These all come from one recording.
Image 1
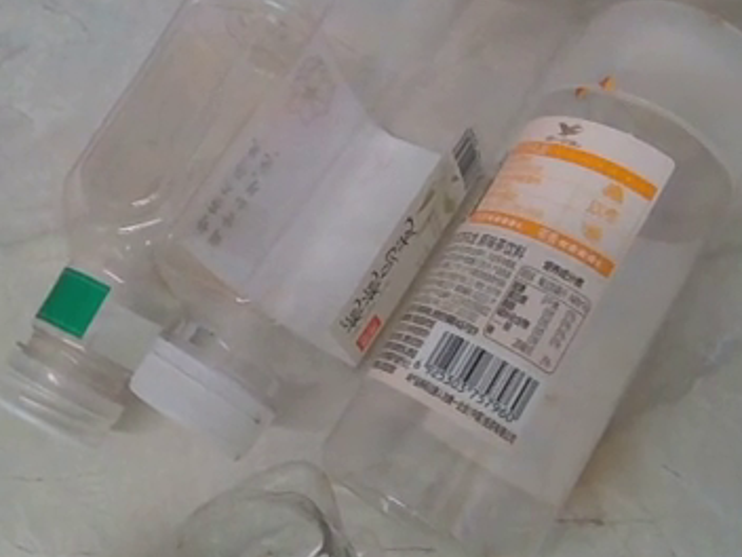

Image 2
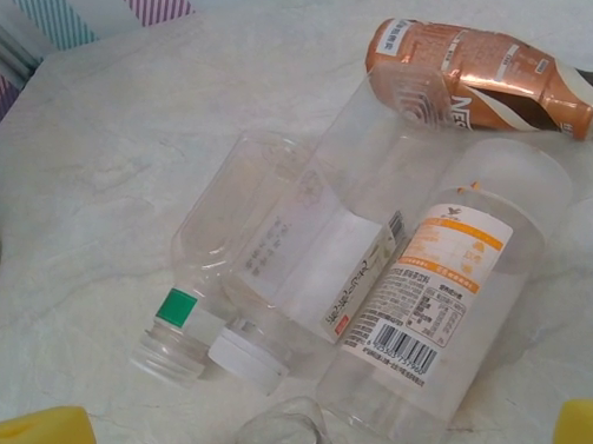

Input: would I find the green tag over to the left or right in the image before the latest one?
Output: left
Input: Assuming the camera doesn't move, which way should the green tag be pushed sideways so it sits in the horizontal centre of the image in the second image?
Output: right
